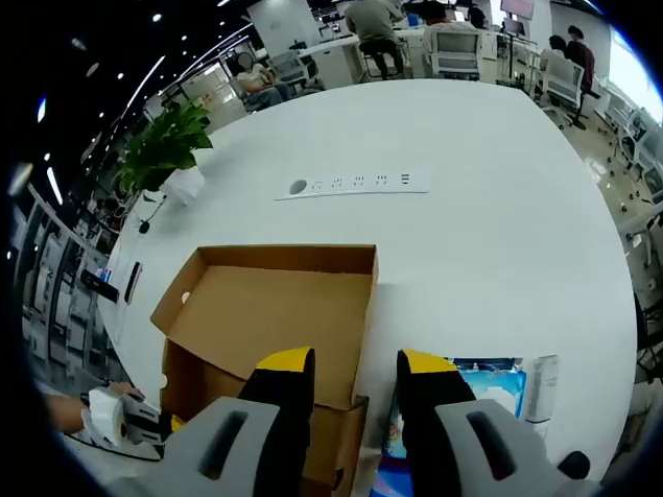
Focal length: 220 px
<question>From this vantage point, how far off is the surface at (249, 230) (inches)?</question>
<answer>16.4 in</answer>
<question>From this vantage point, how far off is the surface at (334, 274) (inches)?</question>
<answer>10.2 in</answer>
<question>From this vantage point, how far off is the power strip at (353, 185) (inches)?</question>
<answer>15.0 in</answer>
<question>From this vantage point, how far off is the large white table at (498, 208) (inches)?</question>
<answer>10.4 in</answer>
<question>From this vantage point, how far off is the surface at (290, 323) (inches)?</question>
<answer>8.7 in</answer>
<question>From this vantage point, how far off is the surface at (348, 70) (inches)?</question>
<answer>81.8 in</answer>
